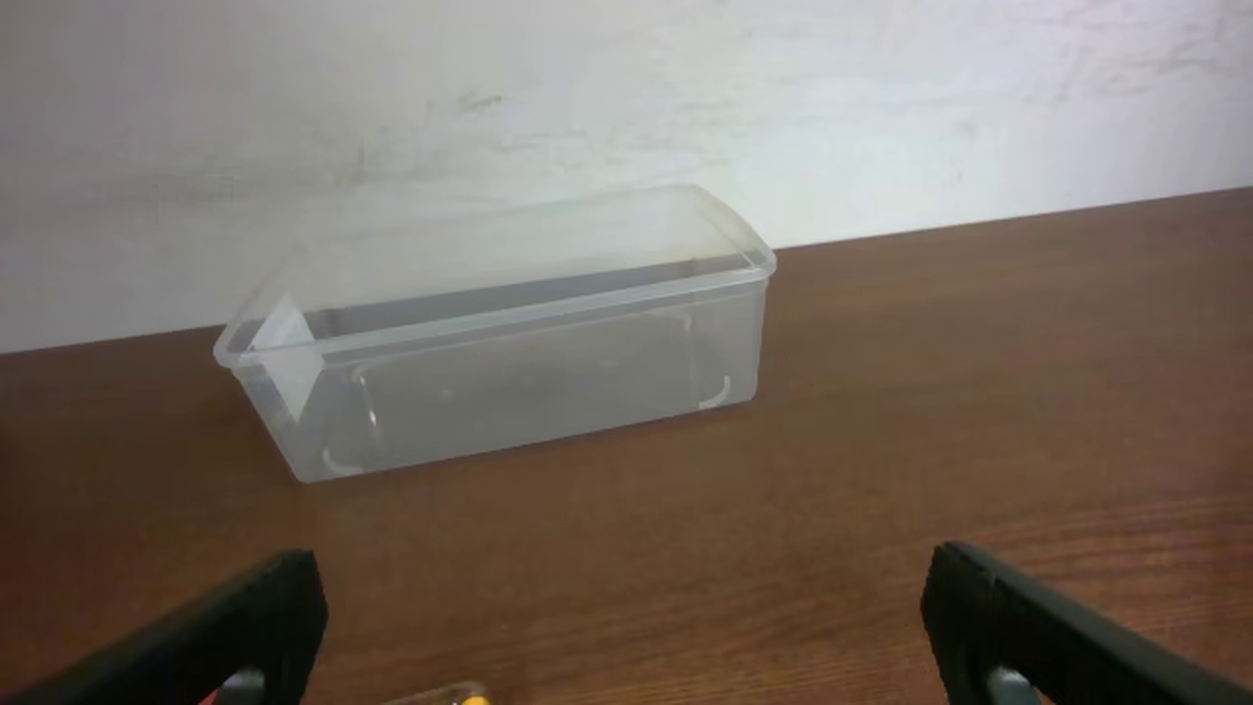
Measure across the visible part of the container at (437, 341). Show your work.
True size ≈ 28.4 cm
Opposite edges: (237, 376), (765, 281)
Size in pixels = √((765 - 237)² + (376 - 281)²) = 536 px
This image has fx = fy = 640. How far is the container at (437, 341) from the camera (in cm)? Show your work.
Distance = focal length · true size / size in pixels = 640 · 28.4 / 536 = 33.9 cm
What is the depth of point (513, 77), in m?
0.534
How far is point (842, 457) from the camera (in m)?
0.366
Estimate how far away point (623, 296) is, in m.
0.342
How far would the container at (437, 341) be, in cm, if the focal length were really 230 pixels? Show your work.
Distance = focal length · true size / size in pixels = 230 · 28.4 / 536 = 12.2 cm
